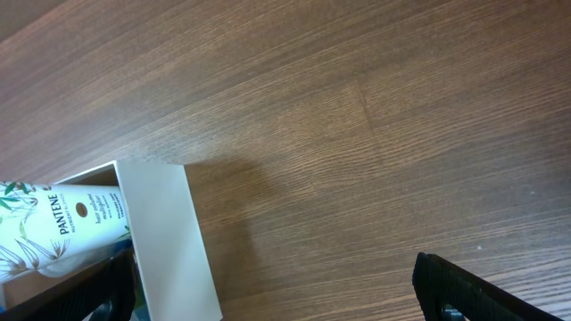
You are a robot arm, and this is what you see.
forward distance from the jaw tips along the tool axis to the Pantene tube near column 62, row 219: 0.10 m.
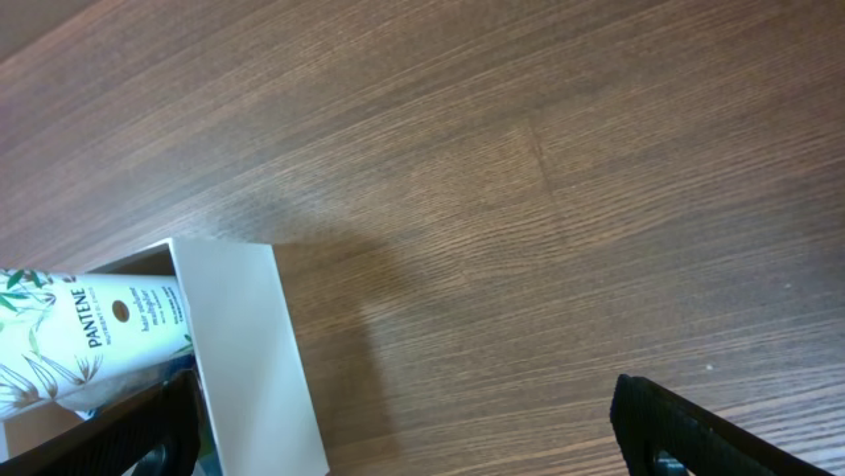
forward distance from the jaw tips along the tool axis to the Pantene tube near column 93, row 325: 0.10 m.
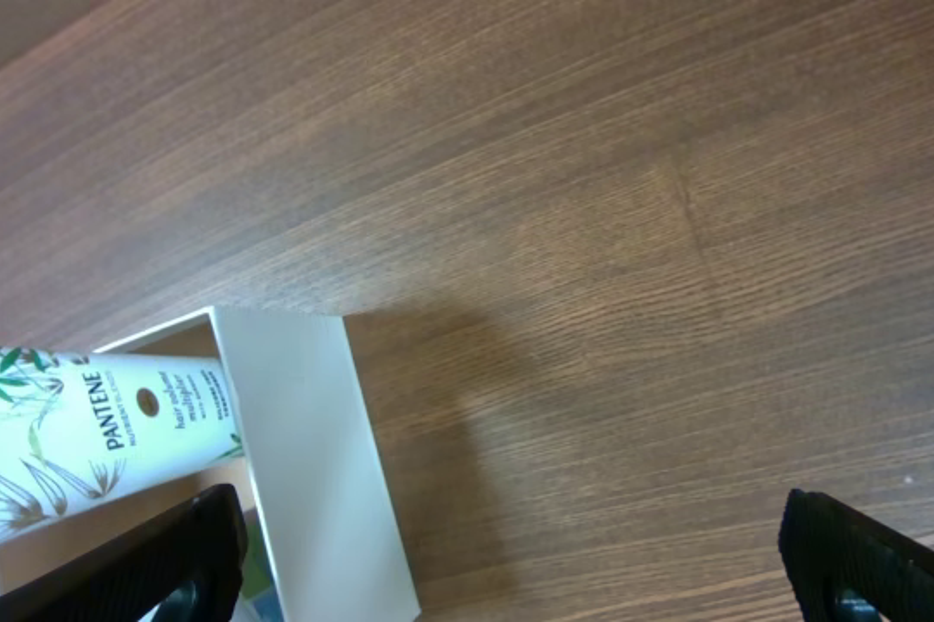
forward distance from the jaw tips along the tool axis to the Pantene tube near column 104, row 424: 0.10 m.
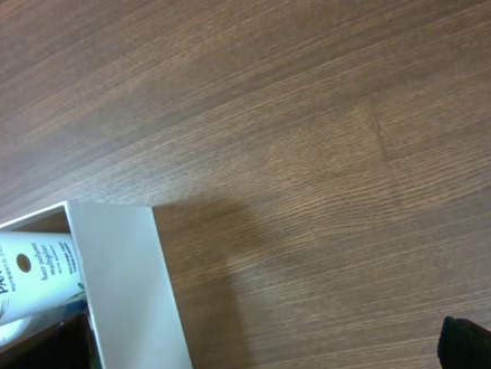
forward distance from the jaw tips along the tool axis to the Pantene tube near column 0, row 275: 0.10 m.
